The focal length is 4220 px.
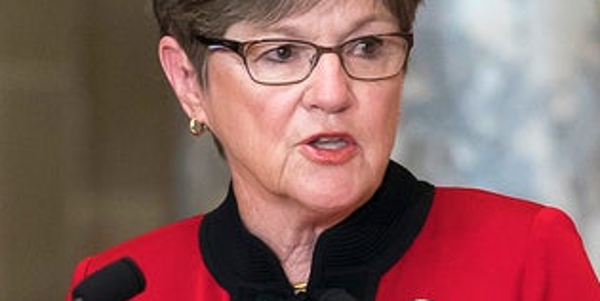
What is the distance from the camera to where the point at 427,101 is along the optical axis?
9210 millimetres

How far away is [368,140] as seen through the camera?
526 centimetres

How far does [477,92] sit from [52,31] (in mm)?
1033

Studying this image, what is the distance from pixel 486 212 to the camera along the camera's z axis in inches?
218

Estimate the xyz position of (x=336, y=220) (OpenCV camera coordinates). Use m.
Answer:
(0.05, 0.09, 5.58)

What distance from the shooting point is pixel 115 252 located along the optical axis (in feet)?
19.3

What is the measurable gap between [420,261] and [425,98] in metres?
3.69

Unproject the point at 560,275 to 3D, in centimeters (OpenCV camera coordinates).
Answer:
(33, 16, 532)

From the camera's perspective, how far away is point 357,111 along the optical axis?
5226 millimetres

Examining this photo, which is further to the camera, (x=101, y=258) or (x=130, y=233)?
(x=130, y=233)

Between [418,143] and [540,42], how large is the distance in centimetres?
36

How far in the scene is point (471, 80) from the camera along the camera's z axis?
9.16m

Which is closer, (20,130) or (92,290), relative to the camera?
(92,290)

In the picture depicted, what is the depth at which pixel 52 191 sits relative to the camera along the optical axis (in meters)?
9.56

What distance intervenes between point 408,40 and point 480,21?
3826mm

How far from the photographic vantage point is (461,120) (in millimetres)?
9186

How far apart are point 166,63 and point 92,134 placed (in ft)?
13.0

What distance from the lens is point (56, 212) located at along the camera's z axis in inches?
376

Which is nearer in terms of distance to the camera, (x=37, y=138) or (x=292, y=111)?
(x=292, y=111)

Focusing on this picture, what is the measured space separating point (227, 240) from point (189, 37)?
0.34 m

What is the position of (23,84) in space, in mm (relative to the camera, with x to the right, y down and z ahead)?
(-618, -147, 9455)
